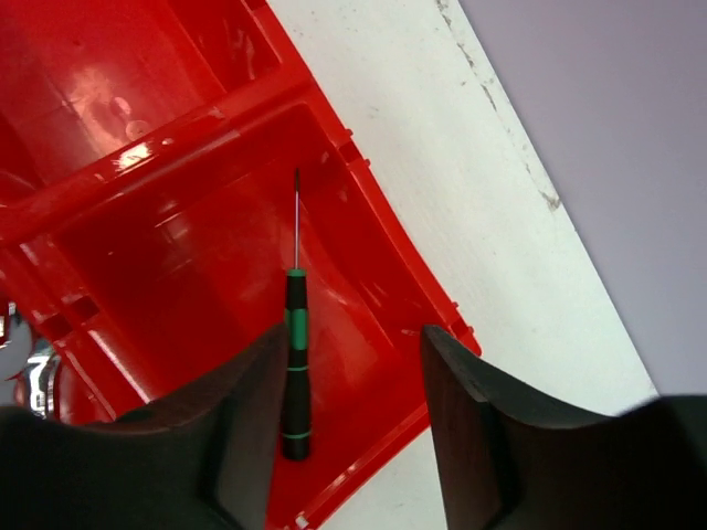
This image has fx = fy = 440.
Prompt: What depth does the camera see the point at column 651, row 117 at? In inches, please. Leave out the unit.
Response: 9

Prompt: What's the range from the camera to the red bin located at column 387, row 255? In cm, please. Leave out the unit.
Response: 19

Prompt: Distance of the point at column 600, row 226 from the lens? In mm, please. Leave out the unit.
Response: 300

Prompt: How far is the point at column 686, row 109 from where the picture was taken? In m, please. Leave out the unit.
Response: 0.22

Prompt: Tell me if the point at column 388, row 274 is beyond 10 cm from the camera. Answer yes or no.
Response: Yes.

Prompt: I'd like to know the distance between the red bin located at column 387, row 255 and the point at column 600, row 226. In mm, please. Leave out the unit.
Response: 189

